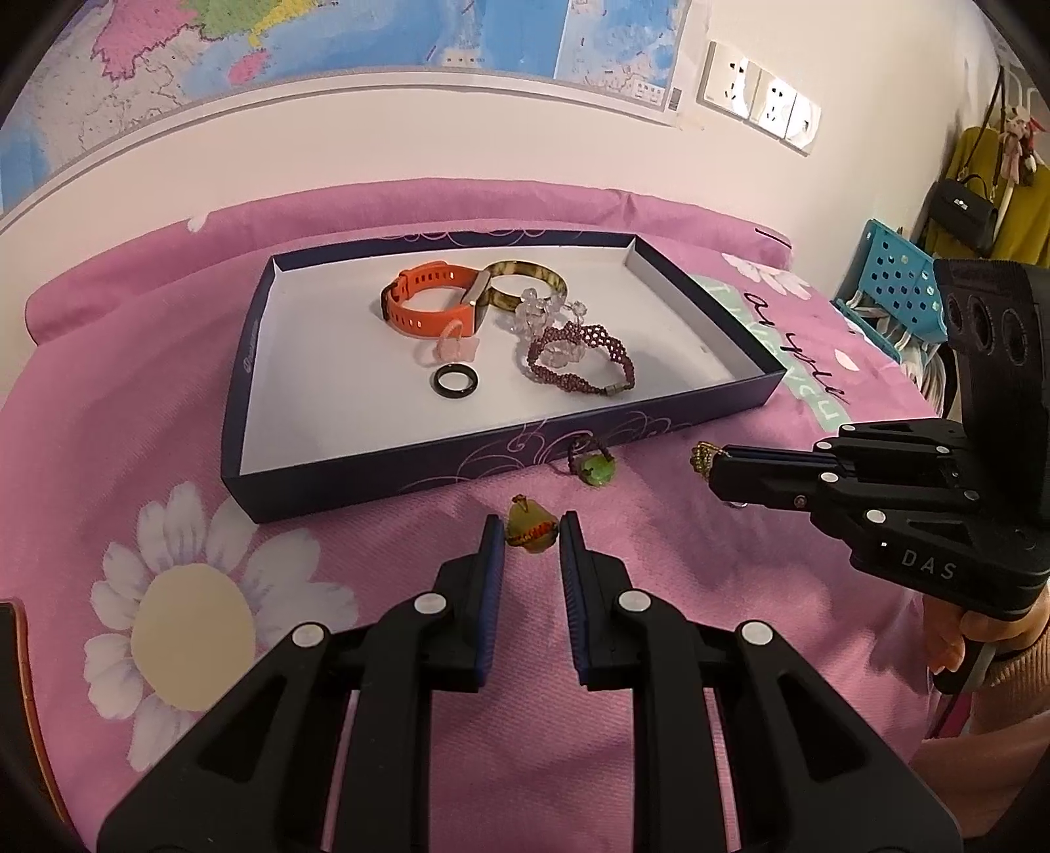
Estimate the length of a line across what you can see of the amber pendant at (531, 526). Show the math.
Real size ≈ 1.5 cm
Edge pixels: (524, 548), (539, 503)
Apparent size = √((539 - 524)² + (548 - 503)²) = 47 px
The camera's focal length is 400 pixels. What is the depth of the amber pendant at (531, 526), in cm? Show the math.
Distance = focal length × real size / apparent size = 400 × 1.5 / 47 = 12.8 cm
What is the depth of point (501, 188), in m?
0.334
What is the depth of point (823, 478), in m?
0.113
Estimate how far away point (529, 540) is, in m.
0.123
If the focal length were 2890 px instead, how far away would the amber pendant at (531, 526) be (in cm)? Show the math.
Distance = focal length × real size / apparent size = 2890 × 1.5 / 47 = 92.2 cm
